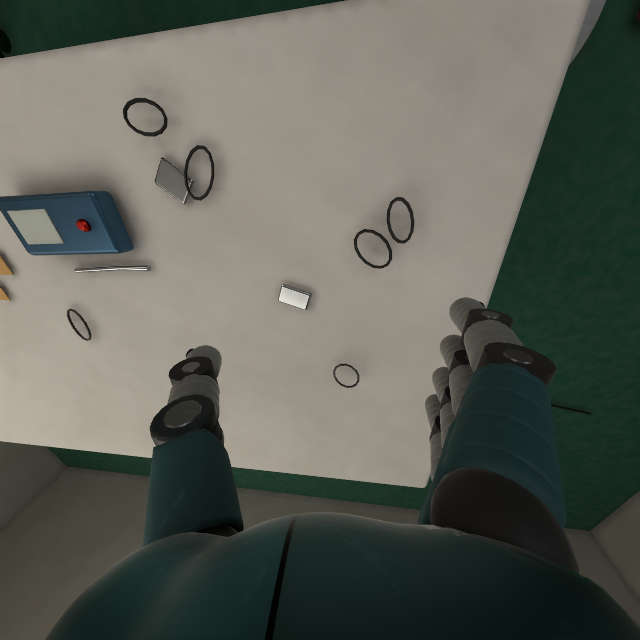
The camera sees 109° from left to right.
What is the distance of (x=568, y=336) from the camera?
111.6 centimetres

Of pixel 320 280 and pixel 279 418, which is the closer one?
pixel 320 280

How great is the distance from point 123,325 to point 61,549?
3.063m

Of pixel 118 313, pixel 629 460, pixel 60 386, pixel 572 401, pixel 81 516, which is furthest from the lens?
pixel 81 516

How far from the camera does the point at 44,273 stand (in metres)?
0.443

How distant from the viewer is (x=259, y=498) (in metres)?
2.227

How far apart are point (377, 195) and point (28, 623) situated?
343.7cm

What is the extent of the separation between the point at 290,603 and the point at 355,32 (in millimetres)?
400

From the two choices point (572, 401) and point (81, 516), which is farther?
point (81, 516)

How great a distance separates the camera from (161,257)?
39.5cm

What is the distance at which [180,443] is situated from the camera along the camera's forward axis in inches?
3.08

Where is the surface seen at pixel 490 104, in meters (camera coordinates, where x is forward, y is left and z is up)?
(0.254, -0.191, 0.241)

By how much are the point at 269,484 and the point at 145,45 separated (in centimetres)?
274.5

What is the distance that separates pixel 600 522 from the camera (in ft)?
6.001

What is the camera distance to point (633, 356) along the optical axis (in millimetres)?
1124

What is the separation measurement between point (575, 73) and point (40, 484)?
4767mm

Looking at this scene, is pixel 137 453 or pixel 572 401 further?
pixel 572 401

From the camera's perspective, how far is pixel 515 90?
247mm

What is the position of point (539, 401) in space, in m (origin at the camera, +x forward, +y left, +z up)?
(0.054, -0.052, -0.019)

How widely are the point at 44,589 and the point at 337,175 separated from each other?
346.3 cm

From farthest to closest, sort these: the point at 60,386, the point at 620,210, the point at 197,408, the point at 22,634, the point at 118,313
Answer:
the point at 22,634 → the point at 620,210 → the point at 60,386 → the point at 118,313 → the point at 197,408

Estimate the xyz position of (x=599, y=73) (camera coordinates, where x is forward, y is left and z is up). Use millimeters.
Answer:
(700, -860, 758)

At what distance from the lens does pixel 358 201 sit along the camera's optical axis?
31.6 centimetres
